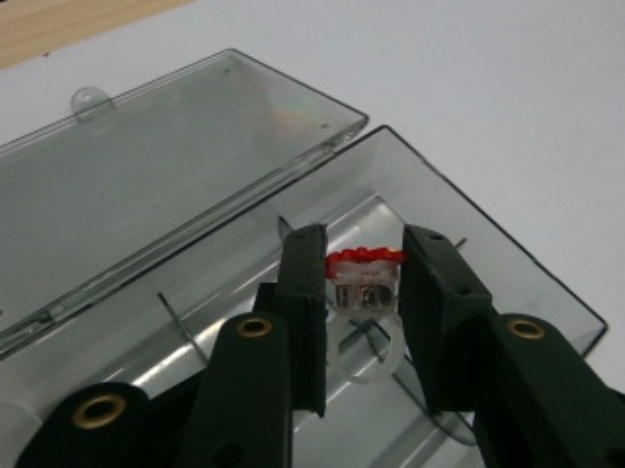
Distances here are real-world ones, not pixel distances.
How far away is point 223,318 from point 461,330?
0.133 m

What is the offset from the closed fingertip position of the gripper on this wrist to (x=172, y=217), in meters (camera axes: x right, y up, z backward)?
(-0.072, 0.013, -0.066)

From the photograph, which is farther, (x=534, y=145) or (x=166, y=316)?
(x=534, y=145)

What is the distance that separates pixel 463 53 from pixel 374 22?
0.069 metres

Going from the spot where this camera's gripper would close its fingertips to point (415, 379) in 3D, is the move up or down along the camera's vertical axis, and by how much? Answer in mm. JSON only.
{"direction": "down", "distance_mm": 56}

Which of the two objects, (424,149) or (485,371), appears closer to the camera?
(485,371)

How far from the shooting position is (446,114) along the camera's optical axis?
0.266 m

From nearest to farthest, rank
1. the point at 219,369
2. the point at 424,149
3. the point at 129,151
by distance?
1. the point at 219,369
2. the point at 129,151
3. the point at 424,149

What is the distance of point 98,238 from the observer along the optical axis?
0.182m

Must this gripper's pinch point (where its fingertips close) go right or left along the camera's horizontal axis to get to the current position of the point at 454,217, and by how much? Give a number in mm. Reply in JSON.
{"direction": "right", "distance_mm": 58}

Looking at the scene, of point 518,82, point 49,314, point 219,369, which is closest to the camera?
point 219,369

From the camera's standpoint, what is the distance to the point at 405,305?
0.093 m

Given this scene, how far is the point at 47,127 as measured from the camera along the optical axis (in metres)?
0.229

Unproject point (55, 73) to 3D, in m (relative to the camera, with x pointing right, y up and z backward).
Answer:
(-0.155, 0.097, -0.257)

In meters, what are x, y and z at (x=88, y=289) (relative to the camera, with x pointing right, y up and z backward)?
(-0.078, -0.019, -0.149)

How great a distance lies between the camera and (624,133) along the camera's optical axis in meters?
0.269

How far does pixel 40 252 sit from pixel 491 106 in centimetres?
26.7

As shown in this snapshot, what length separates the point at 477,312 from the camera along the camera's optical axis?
0.243 ft

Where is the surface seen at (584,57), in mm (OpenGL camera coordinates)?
(204, 132, -307)

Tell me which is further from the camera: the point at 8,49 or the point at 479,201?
the point at 8,49

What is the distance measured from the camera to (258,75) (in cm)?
24.4

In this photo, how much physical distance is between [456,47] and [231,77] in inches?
6.51

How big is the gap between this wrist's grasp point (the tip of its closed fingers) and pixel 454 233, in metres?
0.119

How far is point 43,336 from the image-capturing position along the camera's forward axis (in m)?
0.146

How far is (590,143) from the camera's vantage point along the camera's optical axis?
0.862ft
